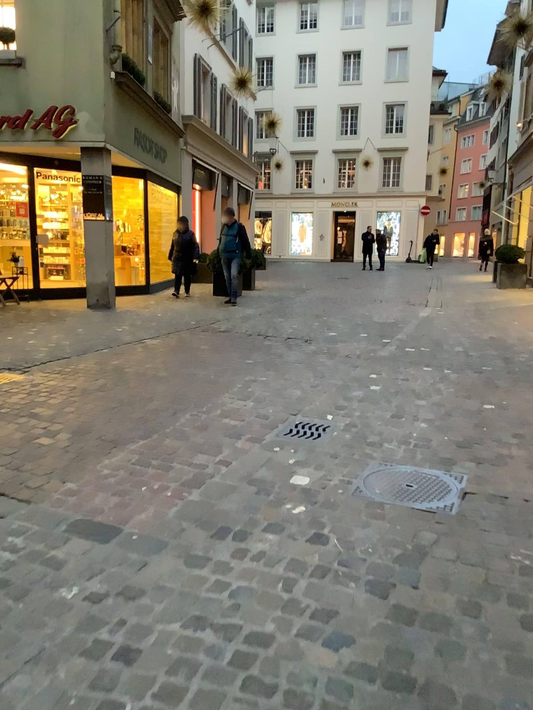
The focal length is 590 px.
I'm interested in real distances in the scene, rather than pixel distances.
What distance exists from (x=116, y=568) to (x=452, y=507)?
5.02ft

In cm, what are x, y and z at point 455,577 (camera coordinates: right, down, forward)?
(70, 85, 218)

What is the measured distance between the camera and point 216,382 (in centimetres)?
493

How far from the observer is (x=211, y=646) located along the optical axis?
5.90ft

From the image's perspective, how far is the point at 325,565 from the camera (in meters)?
2.26

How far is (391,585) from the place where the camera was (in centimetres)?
213

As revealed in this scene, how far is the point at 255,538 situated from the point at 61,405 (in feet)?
7.47

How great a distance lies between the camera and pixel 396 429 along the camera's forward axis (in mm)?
3904

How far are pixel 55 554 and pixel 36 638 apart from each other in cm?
49

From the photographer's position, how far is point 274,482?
305 cm

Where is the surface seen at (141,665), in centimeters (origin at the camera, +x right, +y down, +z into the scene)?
(-36, 93, 172)

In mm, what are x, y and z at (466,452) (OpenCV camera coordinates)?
(1183, 618, 3473)

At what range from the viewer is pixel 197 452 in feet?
11.3

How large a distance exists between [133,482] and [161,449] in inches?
18.8

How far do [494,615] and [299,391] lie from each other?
2.91 meters

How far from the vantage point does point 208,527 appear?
101 inches

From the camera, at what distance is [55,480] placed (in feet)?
9.89

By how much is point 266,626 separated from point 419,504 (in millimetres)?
1161
